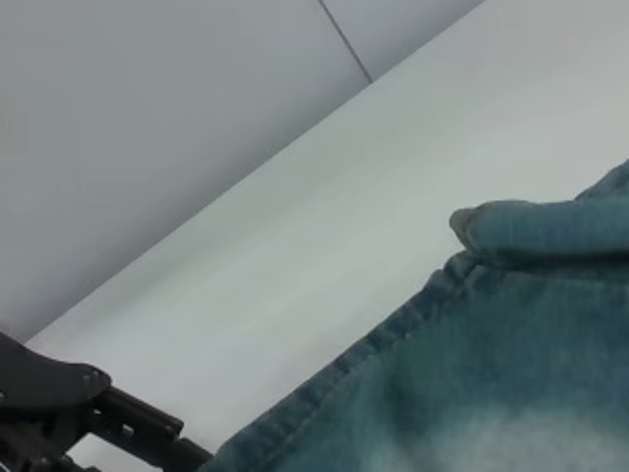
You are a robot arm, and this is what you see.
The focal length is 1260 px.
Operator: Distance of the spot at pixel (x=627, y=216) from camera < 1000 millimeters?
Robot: yep
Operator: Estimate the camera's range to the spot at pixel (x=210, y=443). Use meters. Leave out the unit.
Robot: 0.577
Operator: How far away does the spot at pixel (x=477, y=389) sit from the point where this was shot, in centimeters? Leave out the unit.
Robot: 48.2
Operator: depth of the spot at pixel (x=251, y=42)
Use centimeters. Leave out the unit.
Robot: 89.9
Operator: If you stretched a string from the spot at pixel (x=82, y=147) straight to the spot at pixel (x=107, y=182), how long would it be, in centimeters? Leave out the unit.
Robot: 3.2
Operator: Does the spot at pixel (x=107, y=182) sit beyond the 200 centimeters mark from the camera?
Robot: nope
